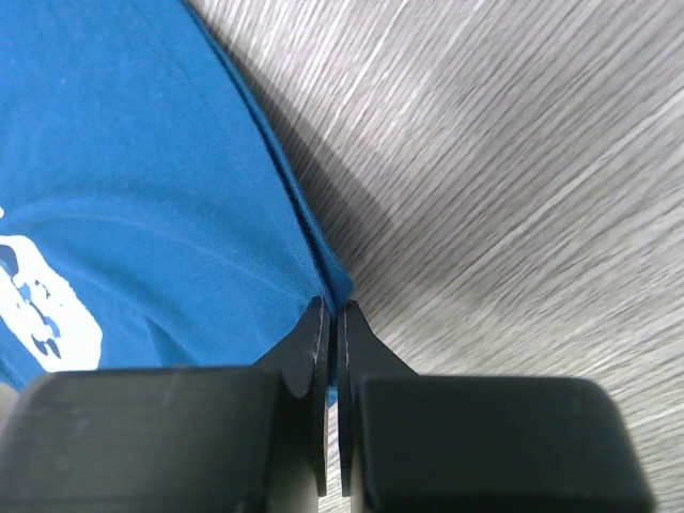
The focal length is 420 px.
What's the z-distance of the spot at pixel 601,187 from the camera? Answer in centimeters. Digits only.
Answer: 10.9
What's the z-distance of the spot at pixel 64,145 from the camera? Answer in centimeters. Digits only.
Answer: 24.0
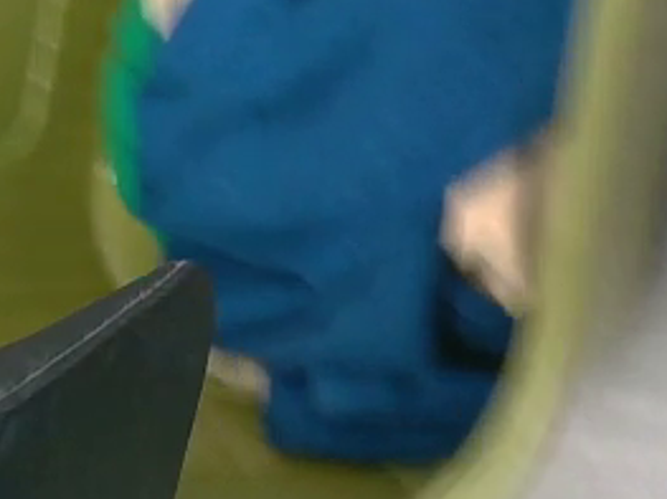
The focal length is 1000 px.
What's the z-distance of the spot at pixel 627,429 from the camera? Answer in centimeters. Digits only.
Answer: 35.8
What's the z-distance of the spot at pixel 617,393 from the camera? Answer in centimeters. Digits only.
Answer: 36.0
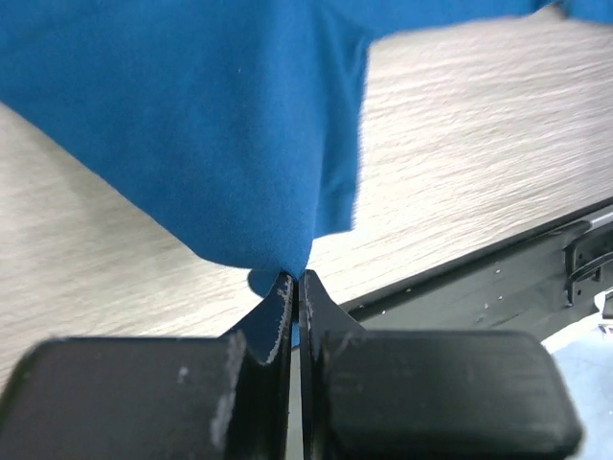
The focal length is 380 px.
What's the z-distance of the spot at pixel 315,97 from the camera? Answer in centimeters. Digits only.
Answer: 22.7
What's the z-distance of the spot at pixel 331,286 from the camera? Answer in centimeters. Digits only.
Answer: 26.2
